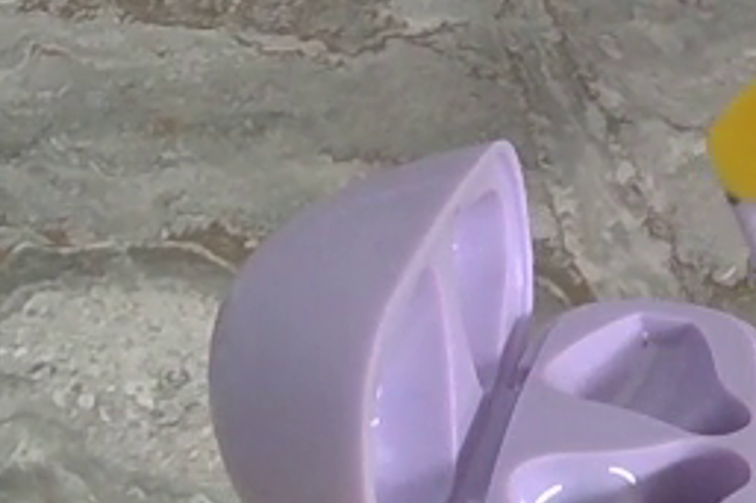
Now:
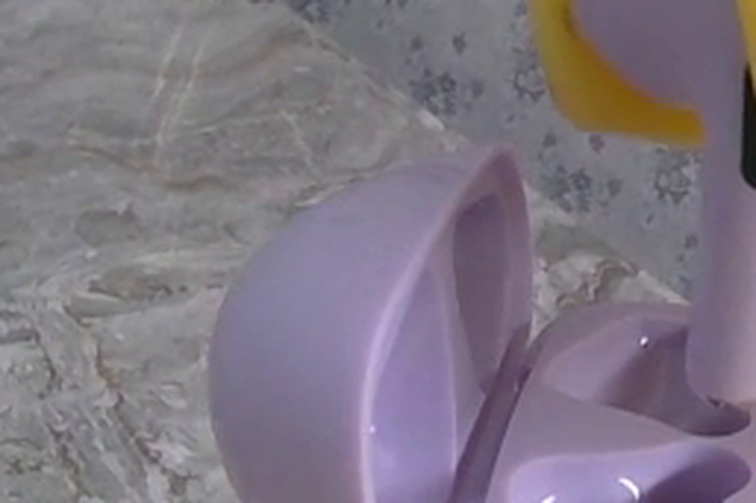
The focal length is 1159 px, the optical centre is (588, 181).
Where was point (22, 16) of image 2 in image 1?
out of view
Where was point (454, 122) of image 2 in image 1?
out of view
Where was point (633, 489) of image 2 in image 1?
moved
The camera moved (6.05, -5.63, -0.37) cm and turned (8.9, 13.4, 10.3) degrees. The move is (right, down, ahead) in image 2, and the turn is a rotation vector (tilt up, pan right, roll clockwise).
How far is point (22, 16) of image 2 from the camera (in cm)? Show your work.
In image 1: out of view, so can't triangulate
Depth by eye ≈ 59.4 cm
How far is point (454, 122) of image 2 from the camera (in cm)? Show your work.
In image 1: out of view, so can't triangulate
Depth by eye ≈ 80.0 cm
